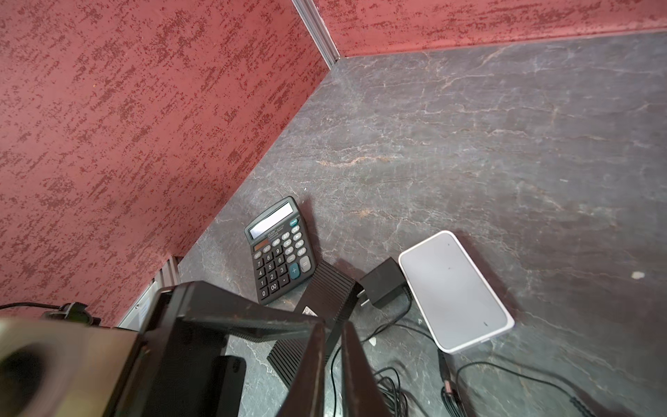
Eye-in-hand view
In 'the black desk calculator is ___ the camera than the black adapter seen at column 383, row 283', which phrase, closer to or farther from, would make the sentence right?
Farther from
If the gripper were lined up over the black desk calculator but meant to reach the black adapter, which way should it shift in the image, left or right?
Right
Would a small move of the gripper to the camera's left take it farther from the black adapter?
Yes
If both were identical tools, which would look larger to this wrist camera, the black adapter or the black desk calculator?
The black adapter
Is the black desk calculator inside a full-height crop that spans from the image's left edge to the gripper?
Yes
